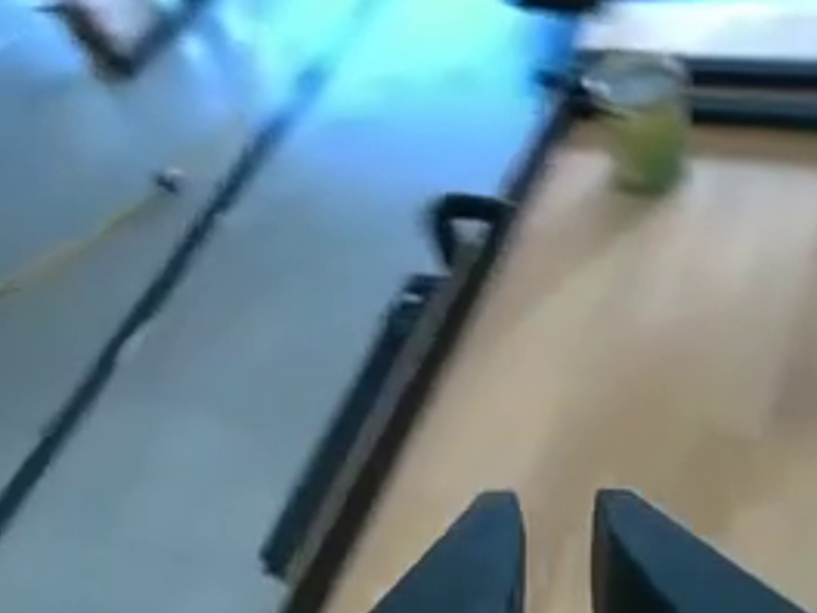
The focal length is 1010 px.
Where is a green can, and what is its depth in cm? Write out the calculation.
Location: (635, 85)
Edges: (632, 52), (642, 194)
Span in pixels = √((642 - 632)² + (194 - 52)²) = 142 px
Real span ≈ 11.6 cm
Depth = focal length × real span / span in pixels = 1010 × 11.6 / 142 = 82.5 cm
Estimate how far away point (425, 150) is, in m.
2.417
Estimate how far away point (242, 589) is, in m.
1.695
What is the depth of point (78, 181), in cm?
271.4
